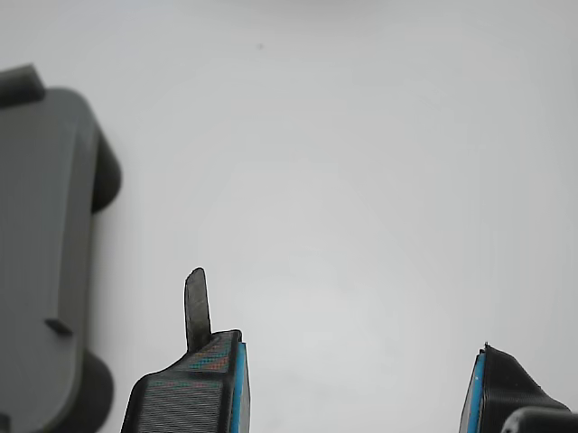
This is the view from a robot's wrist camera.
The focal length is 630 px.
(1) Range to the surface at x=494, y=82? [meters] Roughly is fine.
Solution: 0.34 meters.
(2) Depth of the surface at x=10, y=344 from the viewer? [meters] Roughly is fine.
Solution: 0.24 meters.
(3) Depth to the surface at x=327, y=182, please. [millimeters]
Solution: 318 millimeters.
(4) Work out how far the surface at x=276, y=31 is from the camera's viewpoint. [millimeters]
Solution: 363 millimeters.
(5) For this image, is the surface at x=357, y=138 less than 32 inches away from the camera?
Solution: Yes.
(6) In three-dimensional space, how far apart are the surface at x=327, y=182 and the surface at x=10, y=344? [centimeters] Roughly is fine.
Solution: 18 centimeters.
